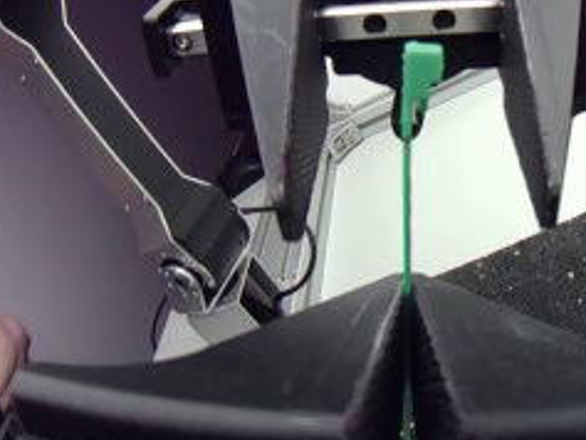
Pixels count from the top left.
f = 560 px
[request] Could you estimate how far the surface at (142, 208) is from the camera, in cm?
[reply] ~44.0 centimetres
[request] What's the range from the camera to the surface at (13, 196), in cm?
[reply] ~160.8 centimetres
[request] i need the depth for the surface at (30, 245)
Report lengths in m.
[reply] ~1.620 metres
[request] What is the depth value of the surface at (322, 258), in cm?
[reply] ~60.5 centimetres
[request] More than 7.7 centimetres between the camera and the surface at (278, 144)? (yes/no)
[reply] yes
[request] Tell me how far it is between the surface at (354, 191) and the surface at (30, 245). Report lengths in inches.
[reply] ~51.2 inches
